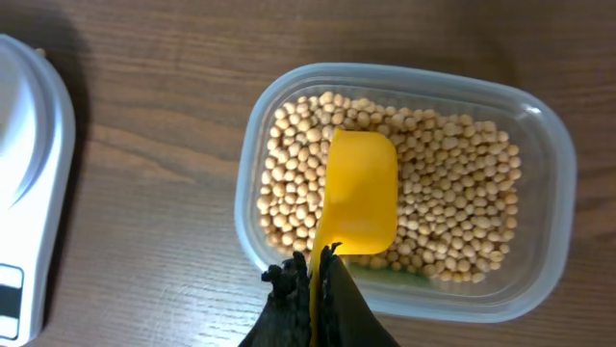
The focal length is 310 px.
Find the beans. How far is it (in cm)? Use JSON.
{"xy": [452, 212], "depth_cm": 17.7}
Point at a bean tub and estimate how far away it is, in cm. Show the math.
Position in the image: (544, 193)
Edge pixels: (389, 314), (423, 71)
Apparent span = √((423 − 389)² + (314 − 71)²) = 245 px
True span ≈ 12.2 cm
Distance = focal length × true span / apparent span = 310 × 12.2 / 245 = 15.4 cm
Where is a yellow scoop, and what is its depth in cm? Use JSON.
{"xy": [361, 197], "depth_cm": 14.5}
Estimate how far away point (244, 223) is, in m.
0.15
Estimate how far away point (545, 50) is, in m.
0.22
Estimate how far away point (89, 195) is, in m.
0.24
